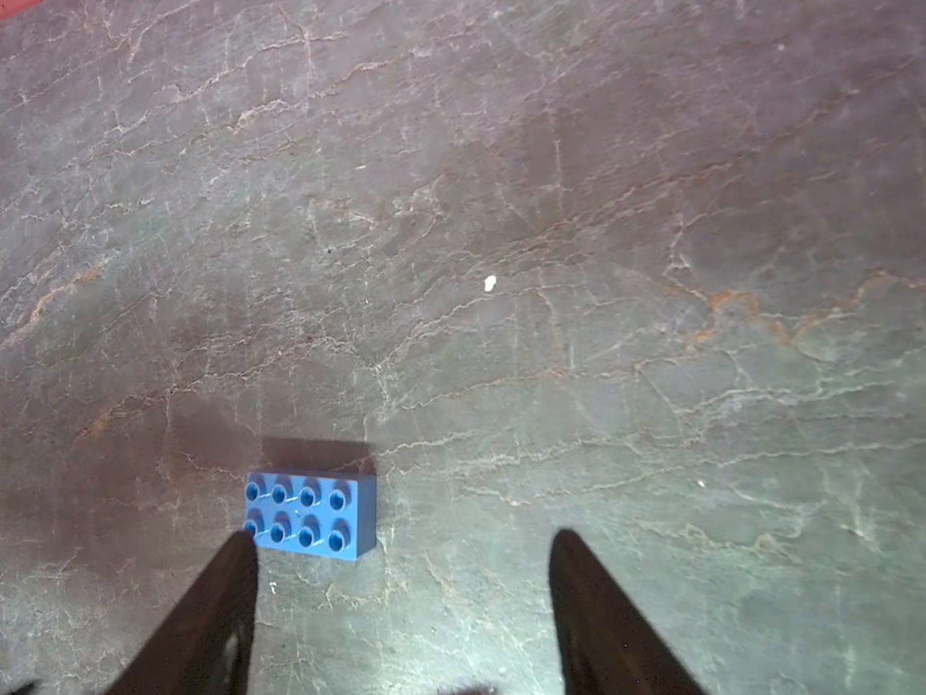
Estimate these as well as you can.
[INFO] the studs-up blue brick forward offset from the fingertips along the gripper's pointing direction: 0.101 m
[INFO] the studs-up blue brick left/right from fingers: 0.045 m left
